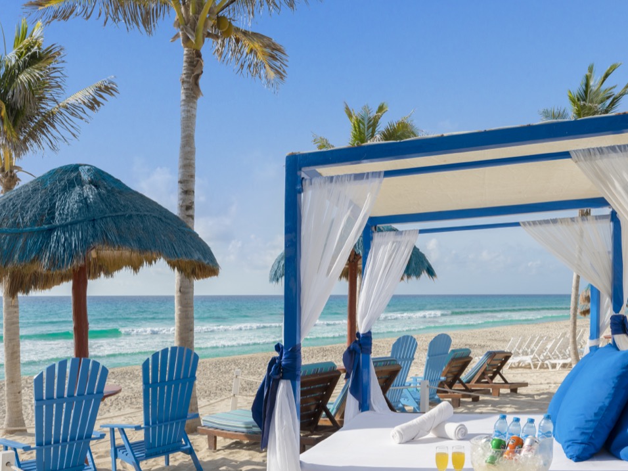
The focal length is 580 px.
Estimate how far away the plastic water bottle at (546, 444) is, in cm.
251.6
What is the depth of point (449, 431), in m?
3.598
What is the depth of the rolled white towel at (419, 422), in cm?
357.8
